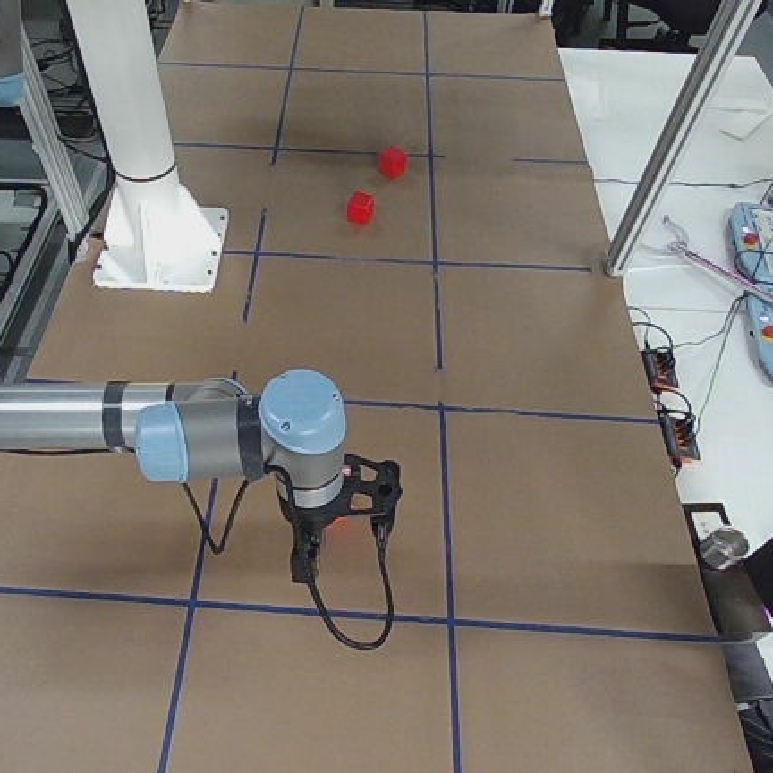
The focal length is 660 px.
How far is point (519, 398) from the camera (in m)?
1.25
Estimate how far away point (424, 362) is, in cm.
130.4
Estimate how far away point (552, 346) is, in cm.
132.9
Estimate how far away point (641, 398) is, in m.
1.25
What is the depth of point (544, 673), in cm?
96.6
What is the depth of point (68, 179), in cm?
133.5
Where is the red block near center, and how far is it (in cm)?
(360, 206), 151.8 cm
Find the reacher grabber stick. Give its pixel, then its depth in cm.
(680, 246), 164.5 cm
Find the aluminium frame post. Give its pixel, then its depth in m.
(730, 31), 1.018 m
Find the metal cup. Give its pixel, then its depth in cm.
(722, 548), 108.6 cm
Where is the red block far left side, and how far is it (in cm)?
(392, 160), 162.0 cm
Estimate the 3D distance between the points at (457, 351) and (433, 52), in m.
1.20
